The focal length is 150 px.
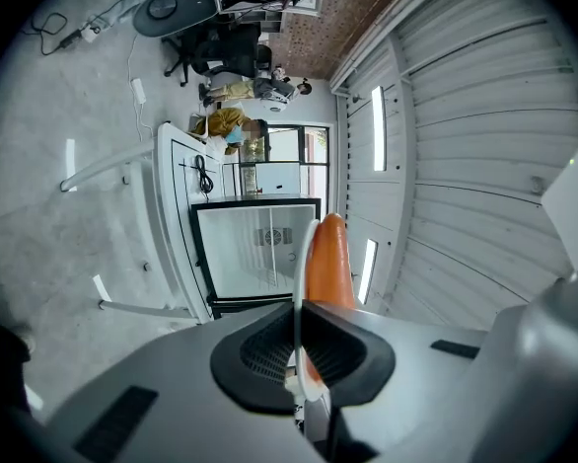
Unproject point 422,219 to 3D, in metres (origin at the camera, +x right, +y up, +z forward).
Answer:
(1.663, 0.145, 1.467)

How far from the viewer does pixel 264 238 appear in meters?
0.736

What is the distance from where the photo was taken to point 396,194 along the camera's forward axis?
1884 millimetres

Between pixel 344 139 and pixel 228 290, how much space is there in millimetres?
3723

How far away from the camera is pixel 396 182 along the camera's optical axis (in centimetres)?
183.9

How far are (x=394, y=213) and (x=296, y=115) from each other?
9.577ft

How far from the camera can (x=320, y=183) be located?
3.613 meters

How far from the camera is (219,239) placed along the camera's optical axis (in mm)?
699

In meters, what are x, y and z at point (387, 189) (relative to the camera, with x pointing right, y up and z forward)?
(1.558, 0.677, 2.053)

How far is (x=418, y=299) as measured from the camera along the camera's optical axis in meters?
1.518

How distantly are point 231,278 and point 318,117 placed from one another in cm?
374.5

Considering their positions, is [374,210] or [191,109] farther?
[374,210]

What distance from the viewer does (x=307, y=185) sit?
3.596m

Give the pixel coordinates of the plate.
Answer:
[298,274]

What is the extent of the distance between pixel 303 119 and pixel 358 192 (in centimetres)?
206.5

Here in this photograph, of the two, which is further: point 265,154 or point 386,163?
point 265,154

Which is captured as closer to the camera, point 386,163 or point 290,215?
point 290,215

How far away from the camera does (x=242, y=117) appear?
1.292 meters

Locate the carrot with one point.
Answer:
(329,265)
